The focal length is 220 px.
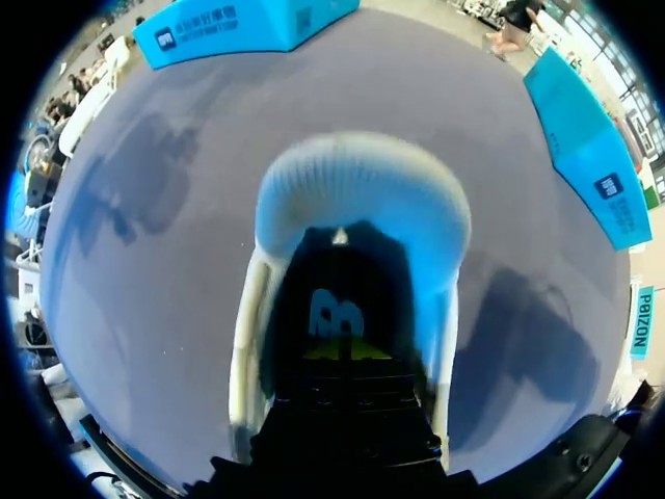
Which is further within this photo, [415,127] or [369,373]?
[415,127]

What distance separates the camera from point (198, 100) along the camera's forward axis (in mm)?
165

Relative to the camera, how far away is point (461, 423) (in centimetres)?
13.4

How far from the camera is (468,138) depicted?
17.9 cm

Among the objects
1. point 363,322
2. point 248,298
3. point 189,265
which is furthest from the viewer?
point 189,265

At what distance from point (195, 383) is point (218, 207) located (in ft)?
0.47

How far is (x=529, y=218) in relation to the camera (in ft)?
0.56

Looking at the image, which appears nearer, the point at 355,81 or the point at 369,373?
the point at 369,373

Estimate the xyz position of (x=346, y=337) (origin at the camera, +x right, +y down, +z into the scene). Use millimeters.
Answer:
(0, 41, 105)

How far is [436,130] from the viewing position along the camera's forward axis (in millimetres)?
176

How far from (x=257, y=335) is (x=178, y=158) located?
0.20m

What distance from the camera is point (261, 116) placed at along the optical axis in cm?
16.4

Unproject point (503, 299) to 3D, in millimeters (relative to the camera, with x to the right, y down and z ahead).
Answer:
(138, 39, 155)

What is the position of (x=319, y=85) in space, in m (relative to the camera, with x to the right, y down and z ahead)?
(-0.029, -0.176, 0.175)

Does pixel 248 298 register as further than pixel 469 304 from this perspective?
No

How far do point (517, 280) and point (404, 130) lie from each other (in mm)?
175

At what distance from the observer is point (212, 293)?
0.14 metres

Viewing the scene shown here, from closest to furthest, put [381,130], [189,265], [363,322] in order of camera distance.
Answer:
[363,322] → [189,265] → [381,130]

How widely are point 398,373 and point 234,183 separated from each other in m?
0.17

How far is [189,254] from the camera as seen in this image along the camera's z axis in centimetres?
13.9

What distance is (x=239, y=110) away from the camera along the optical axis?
164mm

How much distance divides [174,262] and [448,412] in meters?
0.26

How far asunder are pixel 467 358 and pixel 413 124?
0.700ft
